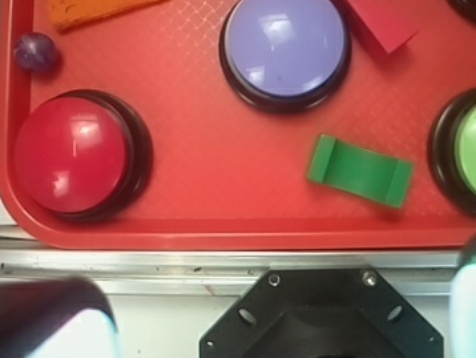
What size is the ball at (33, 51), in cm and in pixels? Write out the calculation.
True span ≈ 2.6 cm
Edges: (17, 47), (59, 59)
Apparent span = √((59 - 17)² + (59 - 47)²) = 44 px
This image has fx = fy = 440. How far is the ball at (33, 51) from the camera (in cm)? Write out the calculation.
Distance = focal length × true span / apparent span = 440 × 2.6 / 44 = 26.0 cm
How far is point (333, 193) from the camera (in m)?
0.289
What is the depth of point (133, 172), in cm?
27.4
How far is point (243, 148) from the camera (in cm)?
29.1
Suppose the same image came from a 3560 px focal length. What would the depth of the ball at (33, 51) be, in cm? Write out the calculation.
Distance = focal length × true span / apparent span = 3560 × 2.6 / 44 = 210.4 cm
